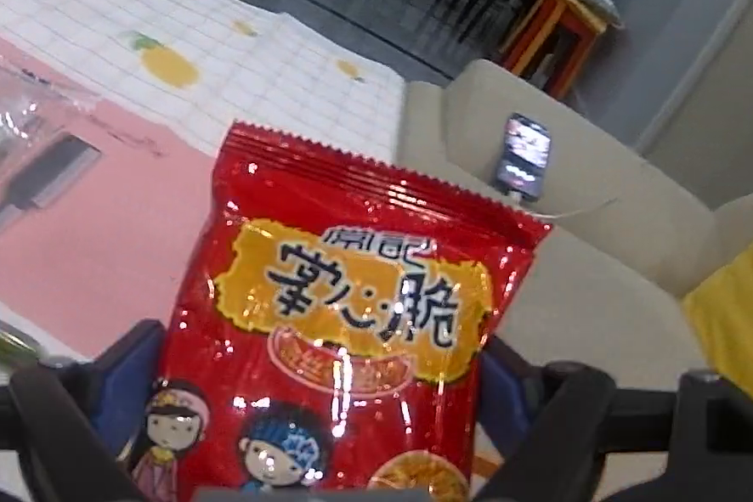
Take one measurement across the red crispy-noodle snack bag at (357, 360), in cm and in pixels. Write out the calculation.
Physical size: about 6.5 cm
Edge pixels: (173, 307), (478, 395)
Size in pixels = sqrt((478 - 173)^2 + (395 - 307)^2) = 317 px
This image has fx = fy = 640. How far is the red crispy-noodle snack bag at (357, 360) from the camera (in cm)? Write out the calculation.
Depth = focal length * physical size / size in pixels = 640 * 6.5 / 317 = 13.1 cm
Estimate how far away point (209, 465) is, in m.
0.111
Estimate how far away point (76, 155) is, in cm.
56.1
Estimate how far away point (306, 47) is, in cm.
101.3
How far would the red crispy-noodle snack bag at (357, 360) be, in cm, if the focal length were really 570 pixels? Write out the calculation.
Depth = focal length * physical size / size in pixels = 570 * 6.5 / 317 = 11.7 cm
